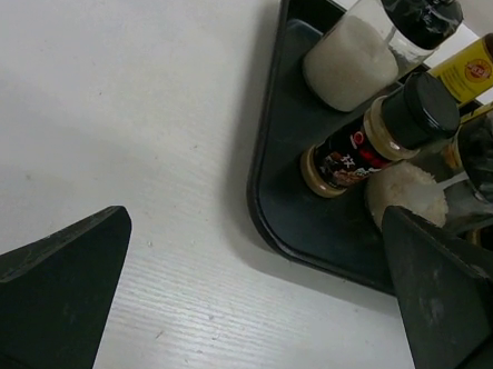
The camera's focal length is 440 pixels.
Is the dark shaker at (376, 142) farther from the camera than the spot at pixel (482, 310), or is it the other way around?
The dark shaker at (376, 142) is deeper.
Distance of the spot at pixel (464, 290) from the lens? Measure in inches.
It's roughly 3.4 in from the lens.
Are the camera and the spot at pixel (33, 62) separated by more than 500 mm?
No
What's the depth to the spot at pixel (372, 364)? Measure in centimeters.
It's 27.7 cm away.
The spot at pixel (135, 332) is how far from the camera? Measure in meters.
0.214 m or so.
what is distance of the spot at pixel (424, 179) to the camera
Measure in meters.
Estimated at 0.298 m.
